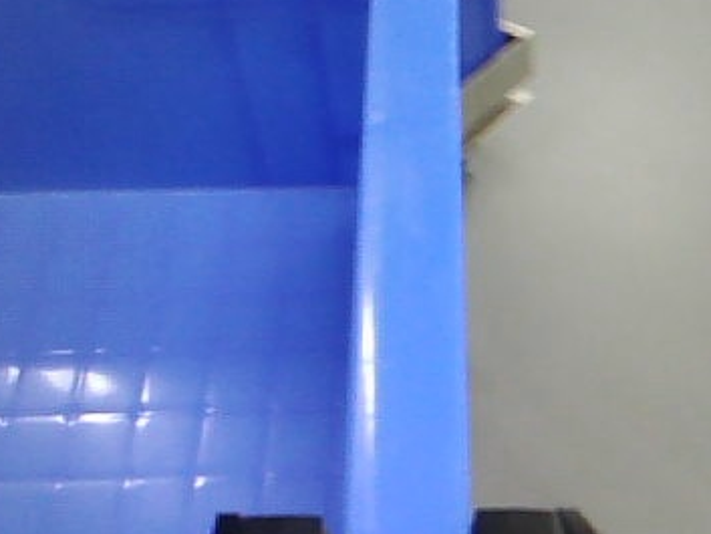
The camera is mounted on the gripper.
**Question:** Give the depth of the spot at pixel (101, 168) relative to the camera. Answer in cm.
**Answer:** 31.7 cm.

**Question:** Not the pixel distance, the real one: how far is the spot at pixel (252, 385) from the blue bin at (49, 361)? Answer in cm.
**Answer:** 6.3 cm.

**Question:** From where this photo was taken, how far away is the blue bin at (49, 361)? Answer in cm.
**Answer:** 30.5 cm.

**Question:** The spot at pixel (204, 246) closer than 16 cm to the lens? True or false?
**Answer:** False.

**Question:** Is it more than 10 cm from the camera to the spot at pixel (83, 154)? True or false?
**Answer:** True.

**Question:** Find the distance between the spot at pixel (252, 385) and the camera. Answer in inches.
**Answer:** 12.6 in.

